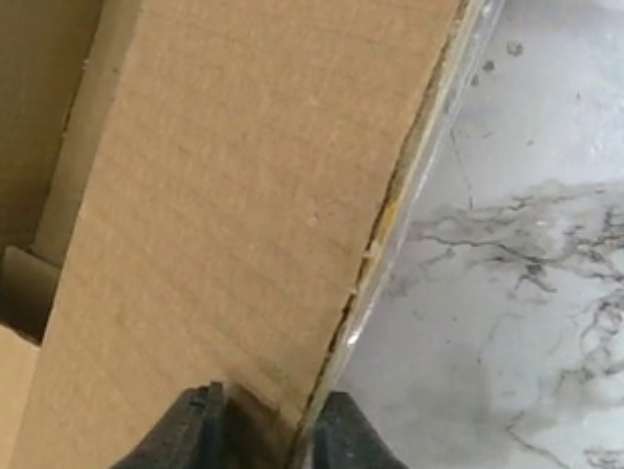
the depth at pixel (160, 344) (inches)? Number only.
6.9
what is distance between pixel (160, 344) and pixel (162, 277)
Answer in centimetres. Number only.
1.5
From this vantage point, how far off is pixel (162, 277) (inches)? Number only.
7.1
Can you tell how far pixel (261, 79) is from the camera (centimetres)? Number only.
16.2
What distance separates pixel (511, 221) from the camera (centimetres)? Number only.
31.8
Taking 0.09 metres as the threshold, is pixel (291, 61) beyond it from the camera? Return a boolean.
true
